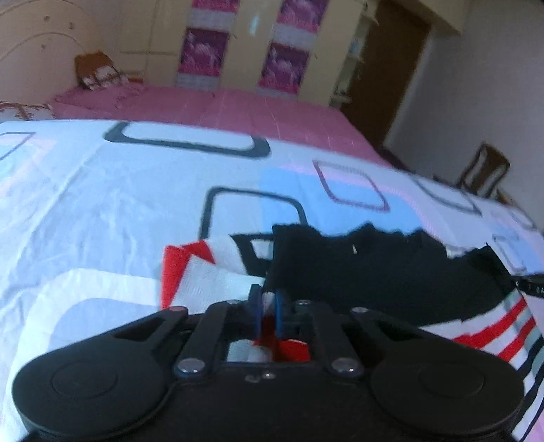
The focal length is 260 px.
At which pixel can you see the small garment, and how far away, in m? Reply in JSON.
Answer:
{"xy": [377, 274], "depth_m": 0.214}

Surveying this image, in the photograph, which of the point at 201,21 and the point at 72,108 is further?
the point at 201,21

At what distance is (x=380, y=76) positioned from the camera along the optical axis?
235.8 centimetres

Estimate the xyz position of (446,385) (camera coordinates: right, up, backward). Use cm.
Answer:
(4.2, -3.9, -4.1)

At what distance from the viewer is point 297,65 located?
1.943 meters

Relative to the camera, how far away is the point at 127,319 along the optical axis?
13.2 cm

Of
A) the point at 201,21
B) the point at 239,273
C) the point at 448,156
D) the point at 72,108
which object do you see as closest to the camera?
the point at 239,273

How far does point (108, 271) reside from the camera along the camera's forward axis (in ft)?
0.498

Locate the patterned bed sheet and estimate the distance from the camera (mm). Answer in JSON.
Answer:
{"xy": [100, 208], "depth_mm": 191}

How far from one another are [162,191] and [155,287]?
0.356 ft

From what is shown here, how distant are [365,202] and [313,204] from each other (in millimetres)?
89

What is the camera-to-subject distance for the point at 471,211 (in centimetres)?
45.6

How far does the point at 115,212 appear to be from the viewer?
0.193 meters

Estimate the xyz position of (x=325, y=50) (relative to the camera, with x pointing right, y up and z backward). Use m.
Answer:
(0.479, 1.509, -1.873)

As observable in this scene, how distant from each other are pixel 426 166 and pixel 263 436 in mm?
2931

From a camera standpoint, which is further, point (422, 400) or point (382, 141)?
point (382, 141)

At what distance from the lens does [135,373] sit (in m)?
0.049

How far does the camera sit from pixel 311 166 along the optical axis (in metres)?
0.360

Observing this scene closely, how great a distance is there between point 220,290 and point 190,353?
0.095 meters
